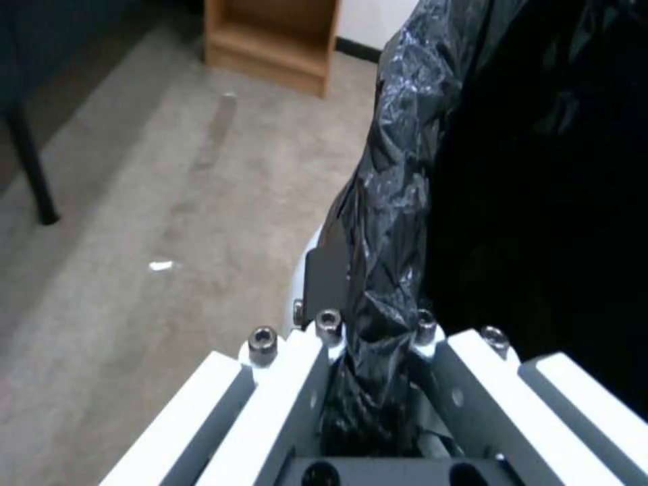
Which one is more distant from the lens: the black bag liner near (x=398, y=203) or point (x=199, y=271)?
point (x=199, y=271)
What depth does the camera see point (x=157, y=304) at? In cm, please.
roughly 53.9 cm
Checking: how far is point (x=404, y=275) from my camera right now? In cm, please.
roughly 9.6 cm
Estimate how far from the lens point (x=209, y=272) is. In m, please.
roughly 0.600 m
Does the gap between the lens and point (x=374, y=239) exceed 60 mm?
yes
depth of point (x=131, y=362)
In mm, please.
roughly 476 mm
